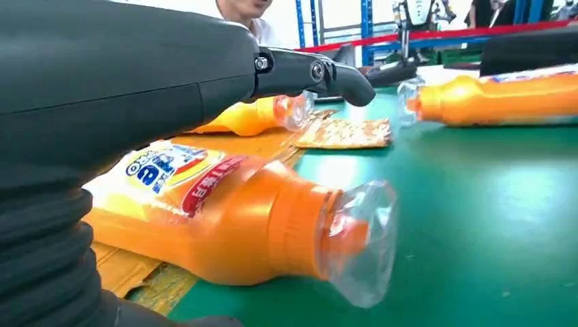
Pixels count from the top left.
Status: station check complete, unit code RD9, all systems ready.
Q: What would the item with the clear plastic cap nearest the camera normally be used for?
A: It is normally used to hold and pour out a liquid.
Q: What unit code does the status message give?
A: RD9
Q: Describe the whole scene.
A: Several orange bottles with clear caps lie on their sides on a green tabletop, some of them resting on a piece of cardboard, with a flat patterned packet between them. A black robotic hand reaches in from the left. Behind the table there is a person, a red strip and some blue metal framing.
Q: Please estimate how far pixel (x=242, y=263) lies from the orange bottle at (x=225, y=218). Report lengths in m.
A: 0.024 meters
Q: distance camera pixel (x=257, y=271)
Report lengths in m.
A: 0.147 meters
Q: Which one is more distant from the lens: pixel (x=251, y=209) or pixel (x=488, y=81)?
A: pixel (x=488, y=81)
Q: Give the depth of the orange bottle at (x=225, y=218) relative to the camera. Report lengths in m.
A: 0.146 meters
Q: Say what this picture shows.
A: A black robotic hand is held over a green table where orange bottles are lying on their sides.
